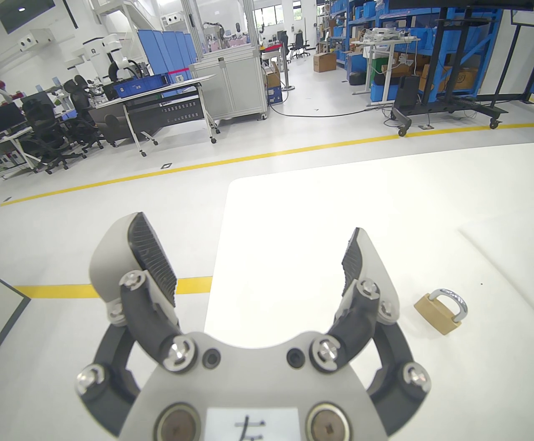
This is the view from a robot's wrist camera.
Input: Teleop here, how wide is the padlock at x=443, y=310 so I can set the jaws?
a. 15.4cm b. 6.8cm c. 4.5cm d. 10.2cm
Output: c
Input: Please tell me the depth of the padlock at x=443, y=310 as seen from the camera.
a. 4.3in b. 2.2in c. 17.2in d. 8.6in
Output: d
